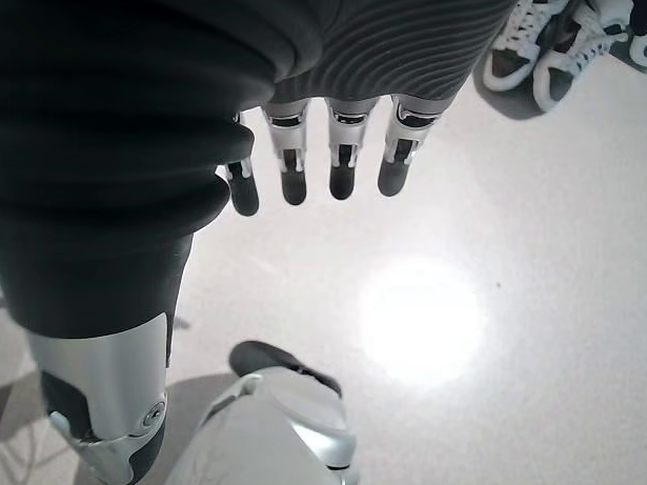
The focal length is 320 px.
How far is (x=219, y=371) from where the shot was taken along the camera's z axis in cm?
57.1

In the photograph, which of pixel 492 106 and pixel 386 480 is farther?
pixel 492 106

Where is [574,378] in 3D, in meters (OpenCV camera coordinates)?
(0.467, 0.253, 0.610)

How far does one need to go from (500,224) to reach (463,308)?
7.93 inches

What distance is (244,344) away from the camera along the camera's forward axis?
0.58m

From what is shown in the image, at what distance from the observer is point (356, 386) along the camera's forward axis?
57.8 centimetres

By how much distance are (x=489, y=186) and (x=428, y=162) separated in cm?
14.1

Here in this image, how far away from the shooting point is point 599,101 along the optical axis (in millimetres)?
804

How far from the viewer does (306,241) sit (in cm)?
64.8

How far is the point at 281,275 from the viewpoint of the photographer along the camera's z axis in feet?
2.05

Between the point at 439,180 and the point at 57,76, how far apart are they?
2.419ft

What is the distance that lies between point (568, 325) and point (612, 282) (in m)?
0.14

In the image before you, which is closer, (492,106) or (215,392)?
(215,392)

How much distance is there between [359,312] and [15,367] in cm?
59.4

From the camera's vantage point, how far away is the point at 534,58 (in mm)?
732

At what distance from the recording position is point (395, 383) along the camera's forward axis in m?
0.58

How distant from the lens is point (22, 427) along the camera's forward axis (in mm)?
527

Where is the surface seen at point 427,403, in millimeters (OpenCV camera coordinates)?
(185, 286, 581)

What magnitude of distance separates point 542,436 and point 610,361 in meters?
0.20

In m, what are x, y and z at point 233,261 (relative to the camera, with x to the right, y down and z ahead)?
(-0.176, 0.037, 0.628)
